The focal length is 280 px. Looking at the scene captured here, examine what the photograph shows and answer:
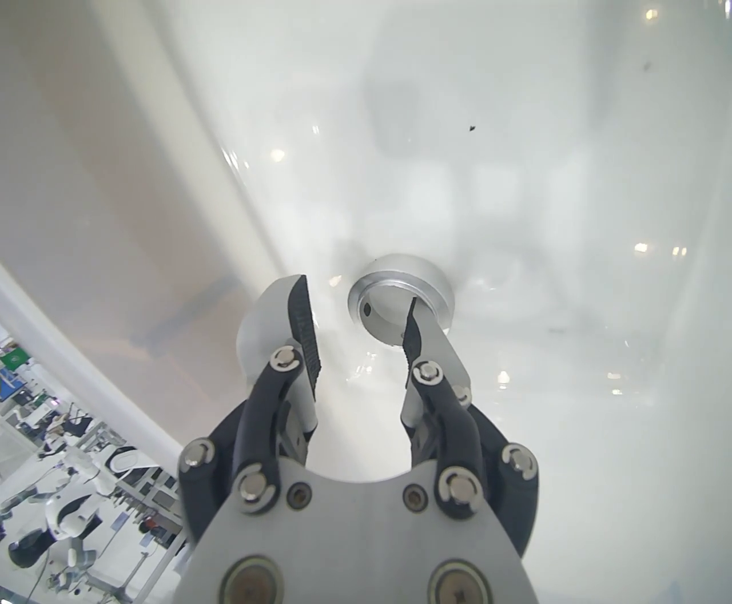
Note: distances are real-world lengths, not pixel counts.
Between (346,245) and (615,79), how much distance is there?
0.105m

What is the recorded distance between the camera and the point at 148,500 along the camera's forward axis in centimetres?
297.1

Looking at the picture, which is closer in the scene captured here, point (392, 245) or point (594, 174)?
point (594, 174)

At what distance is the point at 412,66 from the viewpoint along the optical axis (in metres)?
0.083

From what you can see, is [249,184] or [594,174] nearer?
[594,174]

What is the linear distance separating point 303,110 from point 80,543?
193.78 inches

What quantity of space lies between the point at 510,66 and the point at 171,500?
422.4cm

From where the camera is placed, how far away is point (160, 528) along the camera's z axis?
3310mm

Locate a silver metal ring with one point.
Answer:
(394,286)

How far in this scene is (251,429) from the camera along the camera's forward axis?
6.8cm

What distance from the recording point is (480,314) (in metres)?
0.127

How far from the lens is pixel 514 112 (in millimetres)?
80

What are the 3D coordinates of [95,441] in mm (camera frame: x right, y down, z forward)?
(-3135, 1622, 3041)

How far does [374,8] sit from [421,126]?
0.120 feet

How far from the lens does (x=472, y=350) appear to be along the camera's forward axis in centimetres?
14.0

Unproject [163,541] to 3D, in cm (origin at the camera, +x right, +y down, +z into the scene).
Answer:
(-250.9, 304.6, 325.8)

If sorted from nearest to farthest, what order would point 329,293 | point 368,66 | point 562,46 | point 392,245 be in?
point 562,46 → point 368,66 → point 392,245 → point 329,293

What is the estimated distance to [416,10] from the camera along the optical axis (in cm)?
7.4
